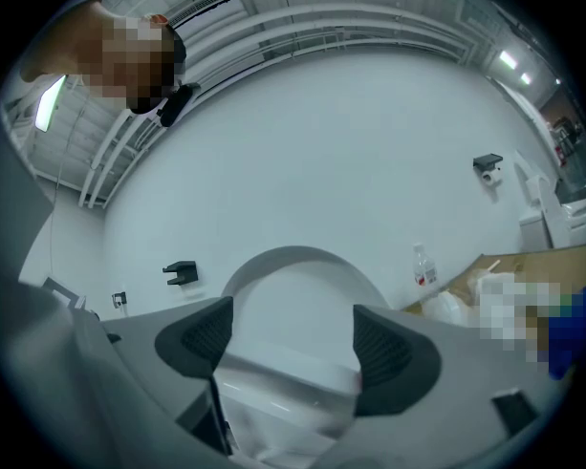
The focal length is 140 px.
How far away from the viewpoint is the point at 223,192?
650 millimetres

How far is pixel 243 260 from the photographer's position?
1.865 feet

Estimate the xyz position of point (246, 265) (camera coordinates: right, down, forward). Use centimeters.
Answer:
(-9.3, 6.1, 27.4)

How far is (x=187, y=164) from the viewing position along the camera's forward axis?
0.768 m

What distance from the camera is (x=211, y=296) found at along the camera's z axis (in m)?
0.577

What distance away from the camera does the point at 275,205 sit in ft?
1.893

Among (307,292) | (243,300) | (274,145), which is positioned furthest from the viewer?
(274,145)

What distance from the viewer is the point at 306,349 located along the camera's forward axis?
0.214 metres

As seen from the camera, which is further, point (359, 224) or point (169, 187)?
point (169, 187)

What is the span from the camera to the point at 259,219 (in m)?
0.583

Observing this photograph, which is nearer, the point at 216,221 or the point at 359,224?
the point at 359,224

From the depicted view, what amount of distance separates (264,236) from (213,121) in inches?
39.11

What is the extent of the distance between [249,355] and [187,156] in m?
1.166

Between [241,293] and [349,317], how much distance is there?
219 millimetres

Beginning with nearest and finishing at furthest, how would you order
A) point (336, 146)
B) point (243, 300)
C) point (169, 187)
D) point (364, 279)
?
point (364, 279) → point (243, 300) → point (336, 146) → point (169, 187)

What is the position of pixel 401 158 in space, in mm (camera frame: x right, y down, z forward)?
(472, -331, 495)

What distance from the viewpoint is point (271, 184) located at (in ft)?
1.966

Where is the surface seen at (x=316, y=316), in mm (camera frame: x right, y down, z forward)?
(41, 142, 227)

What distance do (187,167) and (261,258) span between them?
932 millimetres

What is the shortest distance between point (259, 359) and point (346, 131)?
875 mm

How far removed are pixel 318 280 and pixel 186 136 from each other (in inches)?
55.29

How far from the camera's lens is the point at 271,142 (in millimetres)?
645

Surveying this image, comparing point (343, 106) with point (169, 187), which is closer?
point (343, 106)
